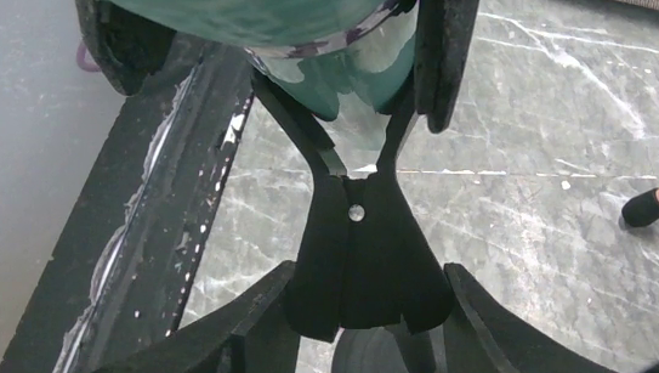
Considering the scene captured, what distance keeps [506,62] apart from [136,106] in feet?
1.060

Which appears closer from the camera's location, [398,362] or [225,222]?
[398,362]

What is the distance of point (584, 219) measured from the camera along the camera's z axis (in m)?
0.335

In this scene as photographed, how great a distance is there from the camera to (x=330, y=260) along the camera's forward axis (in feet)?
0.411

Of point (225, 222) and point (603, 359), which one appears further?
point (225, 222)

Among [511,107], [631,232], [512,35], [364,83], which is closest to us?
[364,83]

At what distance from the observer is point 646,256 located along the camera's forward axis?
31.1cm

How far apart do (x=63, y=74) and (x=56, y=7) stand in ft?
0.377

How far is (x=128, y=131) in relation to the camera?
47.5cm

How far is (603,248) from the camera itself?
32.1 centimetres

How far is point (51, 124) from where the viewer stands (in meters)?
0.502

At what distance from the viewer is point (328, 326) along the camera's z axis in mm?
125

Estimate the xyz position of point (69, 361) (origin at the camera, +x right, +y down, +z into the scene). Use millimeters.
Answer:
(-171, 117, 365)

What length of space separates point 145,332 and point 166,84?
0.231m

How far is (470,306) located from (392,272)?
0.023 m

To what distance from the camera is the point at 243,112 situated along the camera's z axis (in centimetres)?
46.2

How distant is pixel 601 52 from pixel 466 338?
391 millimetres

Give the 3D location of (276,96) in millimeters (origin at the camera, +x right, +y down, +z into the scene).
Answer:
(-12, -21, 126)

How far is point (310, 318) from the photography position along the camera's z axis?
126 millimetres

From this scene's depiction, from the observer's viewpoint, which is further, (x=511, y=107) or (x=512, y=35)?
(x=512, y=35)

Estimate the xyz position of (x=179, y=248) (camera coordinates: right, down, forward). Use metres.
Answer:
(-0.108, 0.046, 0.398)

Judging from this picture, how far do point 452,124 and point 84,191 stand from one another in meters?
0.299

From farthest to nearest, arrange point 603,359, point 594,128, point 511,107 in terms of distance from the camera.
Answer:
1. point 511,107
2. point 594,128
3. point 603,359
